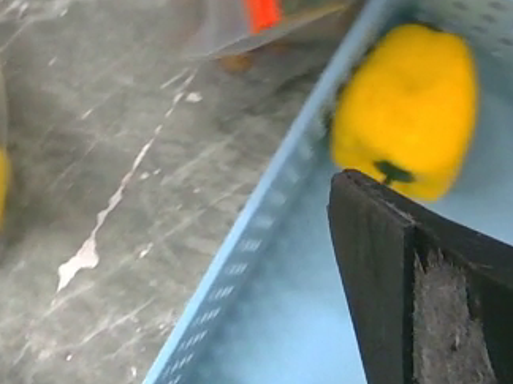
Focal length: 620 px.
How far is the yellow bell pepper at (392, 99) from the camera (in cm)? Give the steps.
Actual size ~ 6.3 cm
Endpoints: (350, 82), (471, 132)
Apparent size = sqrt((471 - 350)**2 + (132 - 82)**2) = 131 px
Distance from the camera = focal length * actual size / apparent size = 620 * 6.3 / 131 = 29.8 cm
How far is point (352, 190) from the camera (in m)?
0.13
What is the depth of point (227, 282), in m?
0.33
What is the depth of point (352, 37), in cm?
31.0
